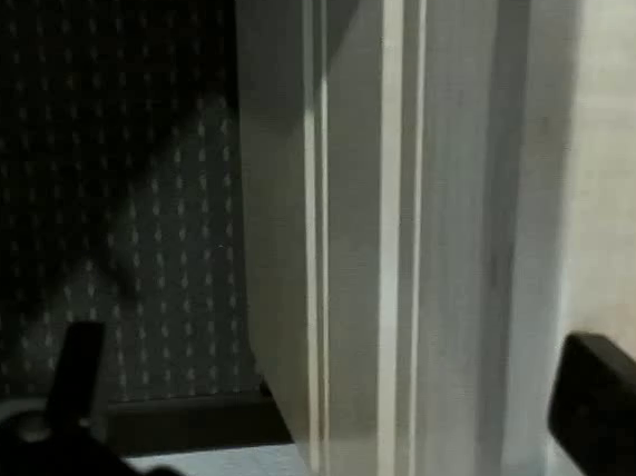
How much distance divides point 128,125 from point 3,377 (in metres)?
0.312

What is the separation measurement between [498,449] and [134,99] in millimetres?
621

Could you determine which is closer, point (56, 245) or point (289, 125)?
point (289, 125)

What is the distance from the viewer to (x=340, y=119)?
447 millimetres

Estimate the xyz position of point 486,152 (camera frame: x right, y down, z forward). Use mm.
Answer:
(54, -28, 281)

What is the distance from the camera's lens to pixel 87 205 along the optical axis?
32.74 inches

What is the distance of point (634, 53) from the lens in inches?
8.01

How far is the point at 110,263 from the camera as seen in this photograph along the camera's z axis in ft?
2.799

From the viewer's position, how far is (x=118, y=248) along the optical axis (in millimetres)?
851

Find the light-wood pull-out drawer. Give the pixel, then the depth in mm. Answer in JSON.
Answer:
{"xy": [624, 137], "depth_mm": 209}

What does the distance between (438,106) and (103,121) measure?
0.565 metres

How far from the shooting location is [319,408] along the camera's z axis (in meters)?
0.543

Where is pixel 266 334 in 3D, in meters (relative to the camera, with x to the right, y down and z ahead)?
(-0.046, 0.085, 0.720)

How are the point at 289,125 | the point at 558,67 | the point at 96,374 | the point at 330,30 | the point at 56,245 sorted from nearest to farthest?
the point at 96,374
the point at 558,67
the point at 330,30
the point at 289,125
the point at 56,245

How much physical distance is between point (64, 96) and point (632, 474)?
2.448 feet

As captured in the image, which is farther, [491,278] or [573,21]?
[491,278]

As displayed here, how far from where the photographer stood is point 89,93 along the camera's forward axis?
31.66 inches

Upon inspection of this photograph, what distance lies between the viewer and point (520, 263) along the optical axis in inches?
10.35
